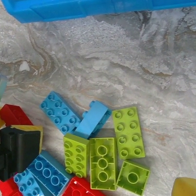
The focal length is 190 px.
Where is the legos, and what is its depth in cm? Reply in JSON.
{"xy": [102, 162], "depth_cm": 24.1}
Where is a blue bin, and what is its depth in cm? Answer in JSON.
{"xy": [68, 8], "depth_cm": 24.6}
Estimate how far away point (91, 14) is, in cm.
25.6
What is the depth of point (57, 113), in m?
0.27
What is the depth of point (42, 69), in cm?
30.6
